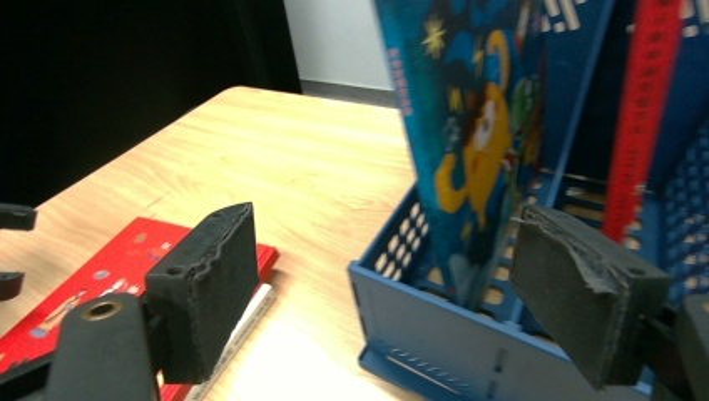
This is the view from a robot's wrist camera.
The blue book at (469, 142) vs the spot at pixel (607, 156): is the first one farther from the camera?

no

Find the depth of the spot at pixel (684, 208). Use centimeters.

25.9 centimeters

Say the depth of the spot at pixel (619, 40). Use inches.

10.7 inches

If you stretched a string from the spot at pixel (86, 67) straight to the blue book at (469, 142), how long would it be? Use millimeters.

1517 millimeters

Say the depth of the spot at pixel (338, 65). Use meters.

1.764 meters

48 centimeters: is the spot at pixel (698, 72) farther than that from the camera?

no

